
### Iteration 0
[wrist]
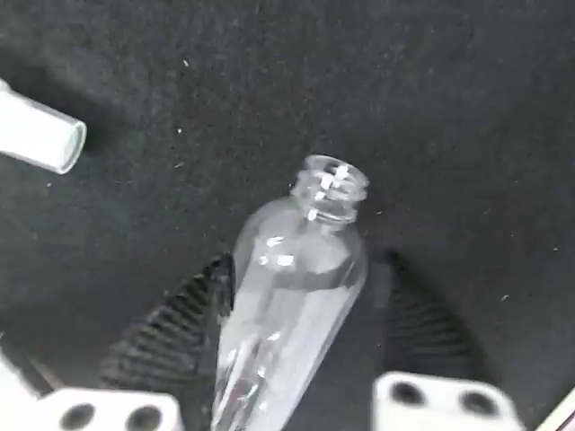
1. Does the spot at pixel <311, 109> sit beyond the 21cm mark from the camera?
No
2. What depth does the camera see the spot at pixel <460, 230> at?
I'd say 14.7cm.

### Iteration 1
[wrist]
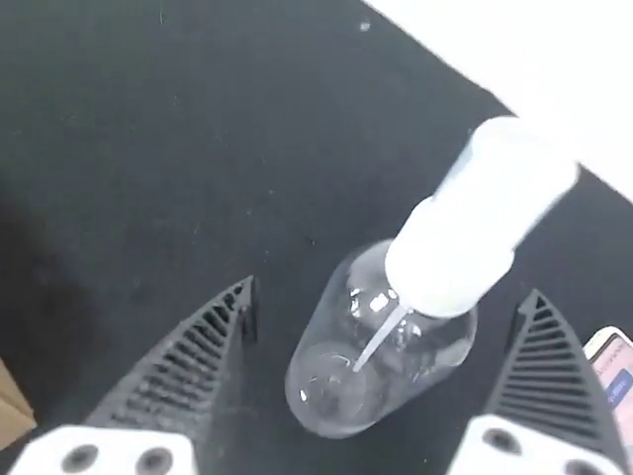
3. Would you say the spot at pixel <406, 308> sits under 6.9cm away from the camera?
No
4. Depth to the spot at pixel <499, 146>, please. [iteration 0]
Roughly 13.3cm.
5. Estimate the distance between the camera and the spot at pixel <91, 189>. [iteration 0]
14.2cm from the camera.

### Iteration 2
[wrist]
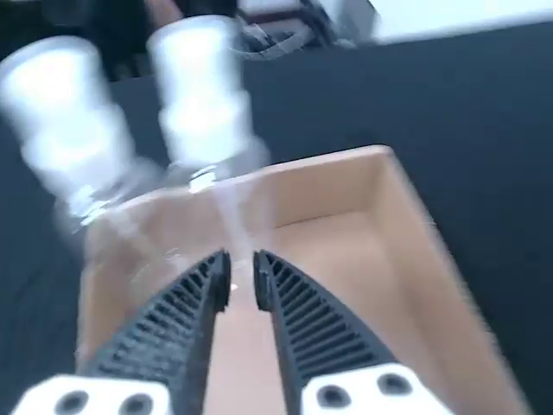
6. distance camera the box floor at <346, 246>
22.9cm, roughly.
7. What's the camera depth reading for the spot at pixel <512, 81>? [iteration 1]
Approximately 35.8cm.
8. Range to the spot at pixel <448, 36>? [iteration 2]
Approximately 33.1cm.
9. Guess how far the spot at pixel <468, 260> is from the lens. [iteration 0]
Estimated at 15.2cm.
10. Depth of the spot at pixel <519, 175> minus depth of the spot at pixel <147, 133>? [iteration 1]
-16.4cm, approximately.
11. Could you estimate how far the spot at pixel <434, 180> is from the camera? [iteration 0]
I'd estimate 13.8cm.
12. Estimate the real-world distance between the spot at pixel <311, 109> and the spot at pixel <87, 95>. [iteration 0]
About 6.9cm, straight-line.
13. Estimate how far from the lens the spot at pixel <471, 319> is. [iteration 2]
Close to 16.0cm.
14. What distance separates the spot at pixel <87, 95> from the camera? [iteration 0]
Looks like 12.7cm.
